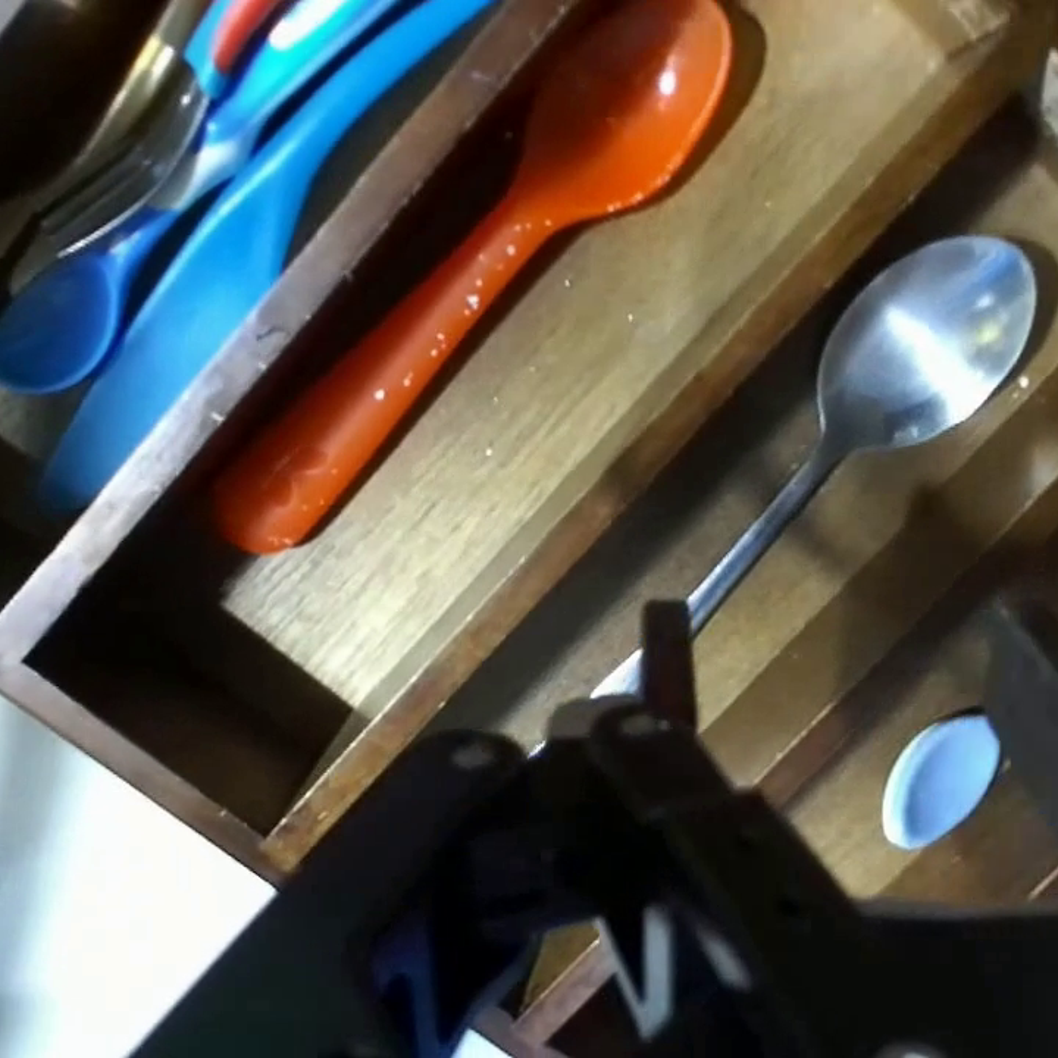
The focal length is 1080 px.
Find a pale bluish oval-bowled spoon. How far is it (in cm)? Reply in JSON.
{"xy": [944, 779], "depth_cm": 28.2}
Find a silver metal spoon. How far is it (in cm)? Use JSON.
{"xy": [925, 341], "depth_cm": 25.3}
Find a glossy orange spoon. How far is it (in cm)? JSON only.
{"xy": [616, 132], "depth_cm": 23.4}
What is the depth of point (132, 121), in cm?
22.2
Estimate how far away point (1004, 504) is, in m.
0.253
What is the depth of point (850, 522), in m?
0.273
